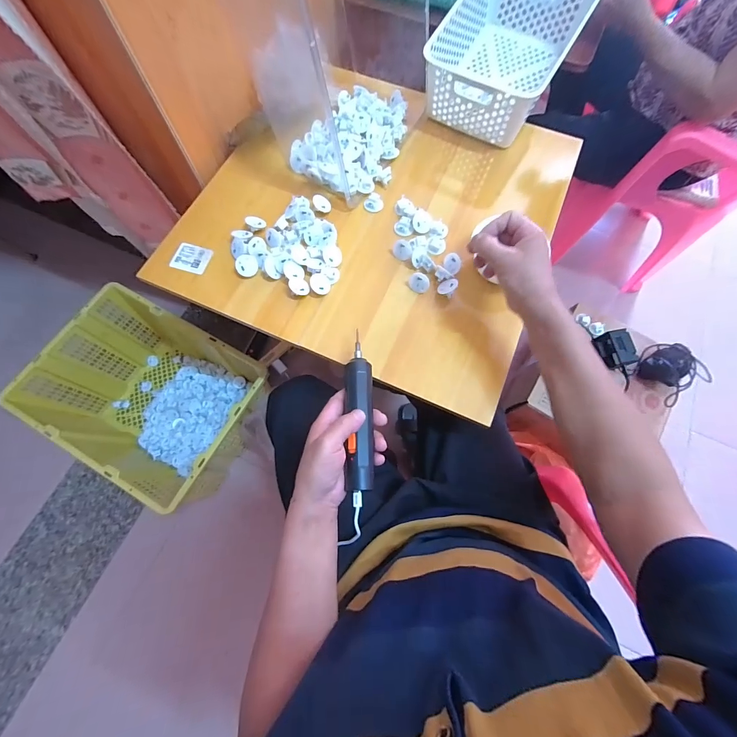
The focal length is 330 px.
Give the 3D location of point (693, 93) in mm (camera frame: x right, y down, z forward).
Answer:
(601, -508, 617)

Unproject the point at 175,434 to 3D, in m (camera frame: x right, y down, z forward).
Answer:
(-0.497, 0.170, 0.860)

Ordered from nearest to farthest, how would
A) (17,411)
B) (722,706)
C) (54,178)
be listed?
1. (722,706)
2. (54,178)
3. (17,411)

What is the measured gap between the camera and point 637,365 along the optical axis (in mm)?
745

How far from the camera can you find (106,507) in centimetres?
86.5

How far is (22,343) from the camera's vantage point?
1.276 meters

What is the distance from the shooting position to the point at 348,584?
428 mm

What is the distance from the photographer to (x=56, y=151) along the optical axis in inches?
21.56

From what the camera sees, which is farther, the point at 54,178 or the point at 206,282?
the point at 54,178

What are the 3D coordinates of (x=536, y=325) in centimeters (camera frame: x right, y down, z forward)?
(19.4, -4.9, 38.5)

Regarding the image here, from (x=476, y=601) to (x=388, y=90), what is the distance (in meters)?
0.825

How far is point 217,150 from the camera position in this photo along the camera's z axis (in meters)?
0.619

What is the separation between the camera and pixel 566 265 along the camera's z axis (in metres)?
1.085

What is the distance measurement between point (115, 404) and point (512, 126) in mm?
1156

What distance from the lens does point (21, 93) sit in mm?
485

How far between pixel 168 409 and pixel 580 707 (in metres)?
0.978

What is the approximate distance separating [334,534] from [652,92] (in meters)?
1.032

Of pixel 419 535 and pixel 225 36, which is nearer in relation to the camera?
pixel 419 535

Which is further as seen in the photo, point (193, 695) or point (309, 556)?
point (193, 695)

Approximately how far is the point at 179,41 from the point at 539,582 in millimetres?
845

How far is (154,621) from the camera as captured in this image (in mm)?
790

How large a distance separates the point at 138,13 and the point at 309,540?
0.670 m

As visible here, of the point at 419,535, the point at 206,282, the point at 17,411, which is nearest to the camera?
the point at 419,535
